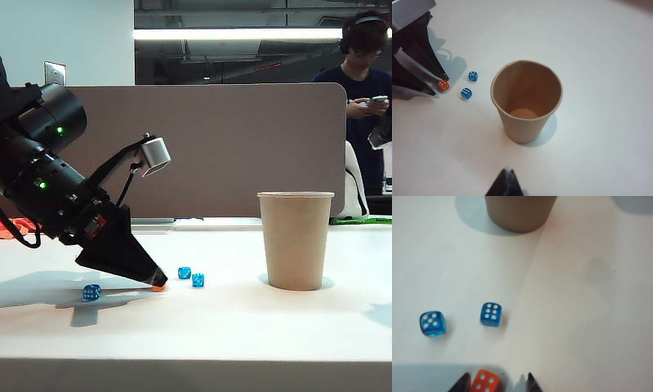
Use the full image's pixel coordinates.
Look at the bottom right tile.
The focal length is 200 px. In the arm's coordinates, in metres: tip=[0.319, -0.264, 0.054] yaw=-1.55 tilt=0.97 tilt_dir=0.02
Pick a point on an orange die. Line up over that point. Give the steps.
Orange die: at (485, 384)
Going straight down, the gripper lands at: (499, 382)
Gap right in the picture ≈ -0.007 m
Gap up in the picture ≈ -0.001 m
Picture right, in the arm's axes = (cos(yaw), sin(yaw)) = (cos(-1.55), sin(-1.55)) = (0.021, -1.000)
Picture up, in the arm's axes = (-sin(yaw), cos(yaw)) = (1.000, 0.021)
Move = gap right × picture right + gap up × picture up = -0.007 × (0.021, -1.000) + (-0.001) × (1.000, 0.021) = (-0.001, 0.007) m
New position = tip + move = (0.319, -0.264) + (-0.001, 0.007) = (0.318, -0.257) m
Length of the move = √((-0.001)² + 0.007²) = 0.007 m
Already lined up (within 0.02 m)? 0.007 < 0.02, so yes
